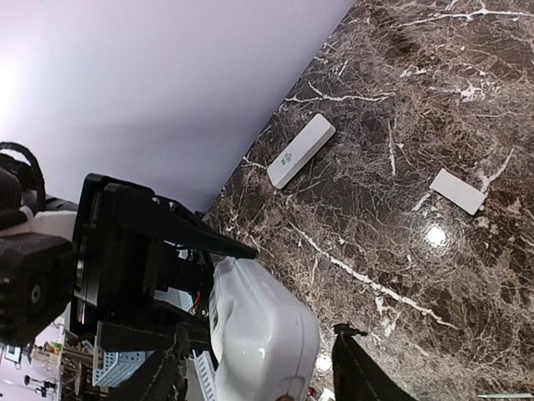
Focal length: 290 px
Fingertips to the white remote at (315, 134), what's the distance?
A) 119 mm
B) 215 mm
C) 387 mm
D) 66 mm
C
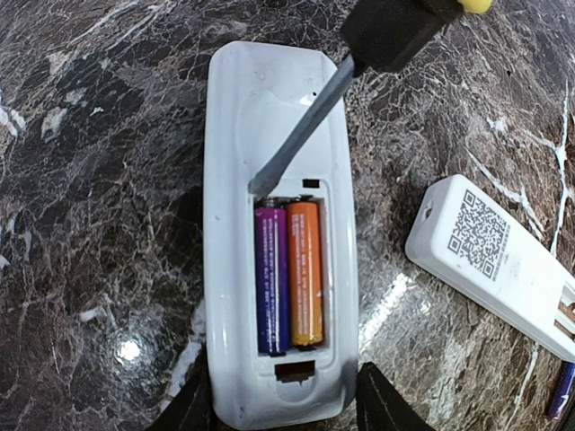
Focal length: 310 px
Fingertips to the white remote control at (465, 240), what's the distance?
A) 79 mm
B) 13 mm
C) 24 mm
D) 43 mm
A
